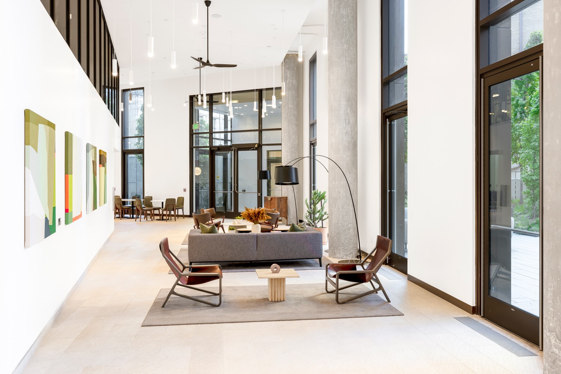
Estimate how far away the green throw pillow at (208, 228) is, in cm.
739.8
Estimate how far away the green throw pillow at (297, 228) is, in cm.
768.8
